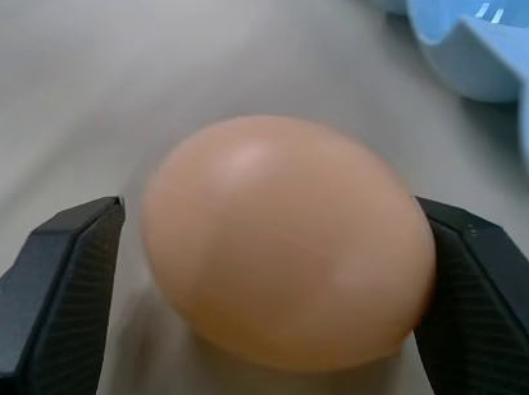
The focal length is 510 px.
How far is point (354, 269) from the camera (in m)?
0.070
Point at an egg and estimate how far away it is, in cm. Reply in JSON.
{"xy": [290, 243], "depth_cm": 7.1}
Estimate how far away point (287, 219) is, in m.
0.072
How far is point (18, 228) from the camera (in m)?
0.111
